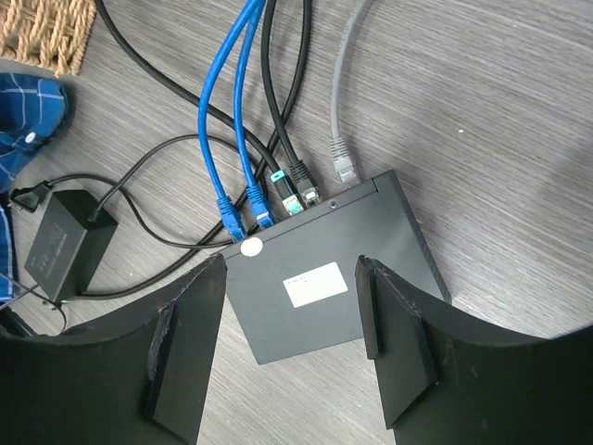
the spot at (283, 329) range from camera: 27.7 cm
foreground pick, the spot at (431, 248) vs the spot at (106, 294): the spot at (431, 248)
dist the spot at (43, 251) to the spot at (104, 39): 21.6 cm
